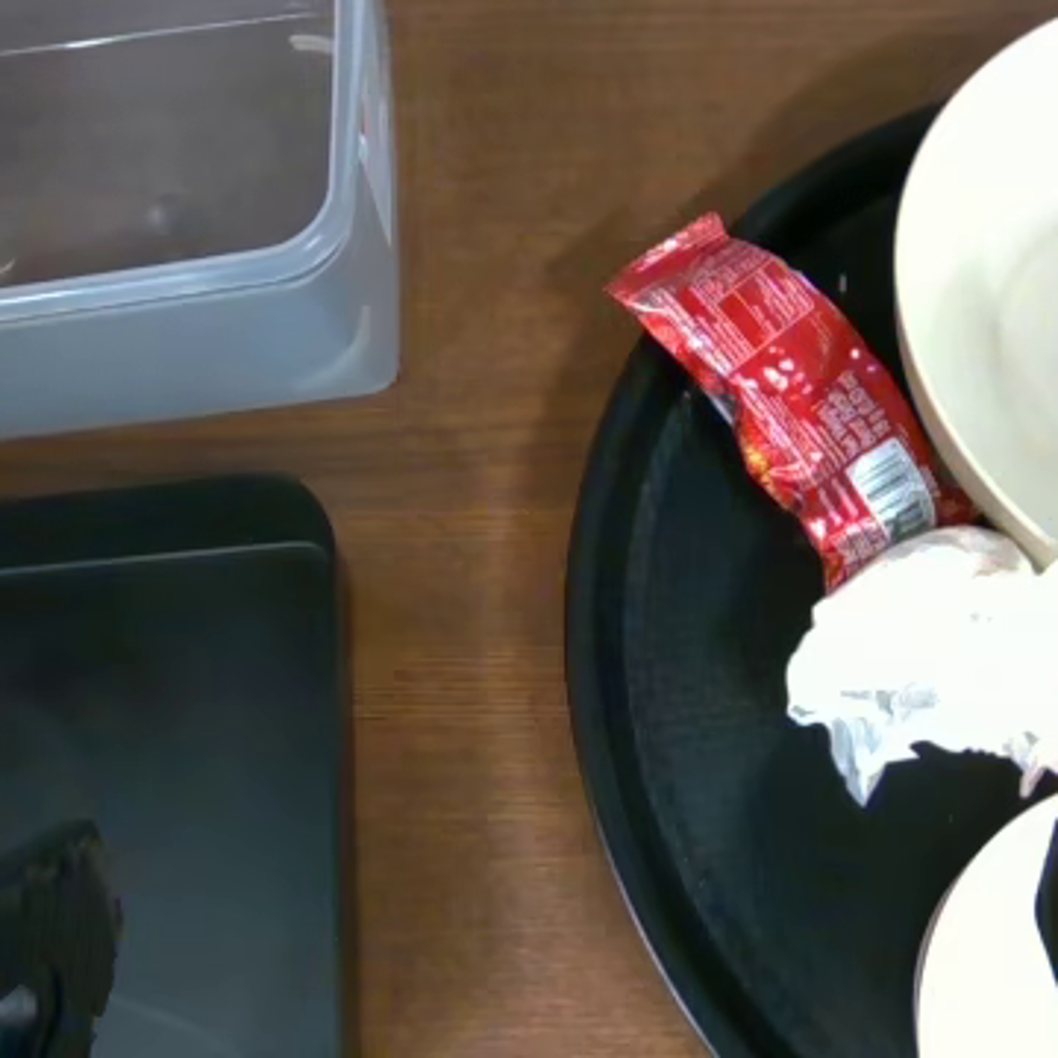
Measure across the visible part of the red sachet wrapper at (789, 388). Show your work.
True span ≈ 11.0 cm
Opposite edges: (677, 237), (900, 536)
Apparent span = √((900 - 677)² + (536 - 237)²) = 373 px
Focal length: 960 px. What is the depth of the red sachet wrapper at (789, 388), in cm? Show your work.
Depth = focal length × true span / apparent span = 960 × 11.0 / 373 = 28.3 cm
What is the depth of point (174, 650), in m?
0.291
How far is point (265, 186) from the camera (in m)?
0.342
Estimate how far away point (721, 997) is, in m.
0.243
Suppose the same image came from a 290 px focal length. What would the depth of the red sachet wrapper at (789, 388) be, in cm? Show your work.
Depth = focal length × true span / apparent span = 290 × 11.0 / 373 = 8.6 cm
